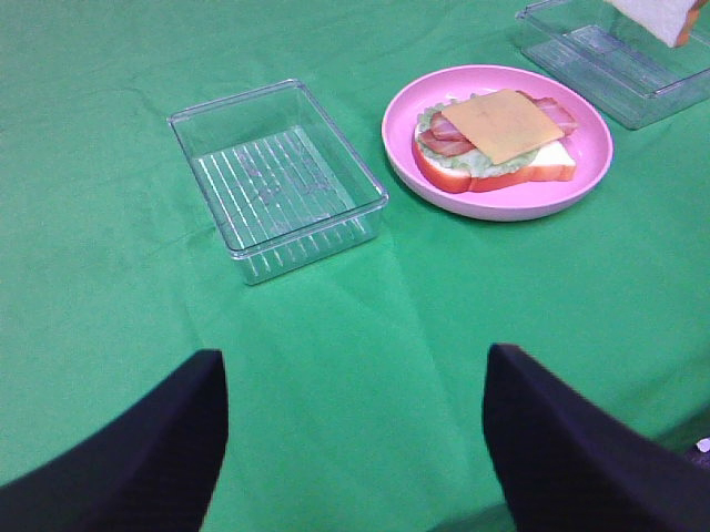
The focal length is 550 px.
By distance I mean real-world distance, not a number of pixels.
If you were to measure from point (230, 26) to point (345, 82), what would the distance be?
0.649ft

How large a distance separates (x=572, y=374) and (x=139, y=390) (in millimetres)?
303

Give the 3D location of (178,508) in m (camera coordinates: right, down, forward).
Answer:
(-0.029, 0.044, 0.091)

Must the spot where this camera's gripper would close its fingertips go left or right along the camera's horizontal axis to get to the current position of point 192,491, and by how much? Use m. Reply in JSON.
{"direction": "left", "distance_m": 0.028}

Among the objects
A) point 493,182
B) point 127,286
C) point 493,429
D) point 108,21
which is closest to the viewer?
point 493,429

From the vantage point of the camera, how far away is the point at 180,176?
0.523 meters

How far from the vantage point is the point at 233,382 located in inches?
15.15

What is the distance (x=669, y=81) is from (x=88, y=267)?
62.2cm

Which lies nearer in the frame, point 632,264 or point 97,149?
point 632,264

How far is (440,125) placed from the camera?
518 millimetres

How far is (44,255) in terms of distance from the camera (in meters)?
0.463

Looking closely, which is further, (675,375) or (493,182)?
(493,182)

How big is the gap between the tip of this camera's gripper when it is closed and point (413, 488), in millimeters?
251

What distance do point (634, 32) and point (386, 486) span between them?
618 mm

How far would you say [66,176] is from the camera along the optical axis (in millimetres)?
526

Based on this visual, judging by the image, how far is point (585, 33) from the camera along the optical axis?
680mm

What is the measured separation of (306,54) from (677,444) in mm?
538

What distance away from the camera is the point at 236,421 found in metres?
0.366

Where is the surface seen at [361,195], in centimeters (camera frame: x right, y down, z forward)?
(0.7, -4.0, 47.4)

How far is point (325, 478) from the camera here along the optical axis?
343 mm

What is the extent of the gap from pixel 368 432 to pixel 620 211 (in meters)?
0.301

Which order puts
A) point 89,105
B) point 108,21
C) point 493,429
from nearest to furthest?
point 493,429 < point 89,105 < point 108,21

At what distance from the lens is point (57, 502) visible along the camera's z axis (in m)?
0.065

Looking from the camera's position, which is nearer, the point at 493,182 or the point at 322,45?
the point at 493,182

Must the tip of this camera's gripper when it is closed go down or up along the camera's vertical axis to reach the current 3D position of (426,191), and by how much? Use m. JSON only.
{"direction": "up", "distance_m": 0.076}

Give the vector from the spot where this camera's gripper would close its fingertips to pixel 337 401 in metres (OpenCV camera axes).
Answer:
(-0.010, 0.078, 0.254)

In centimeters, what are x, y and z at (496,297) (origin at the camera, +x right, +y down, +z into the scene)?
(11.2, 4.4, 42.9)
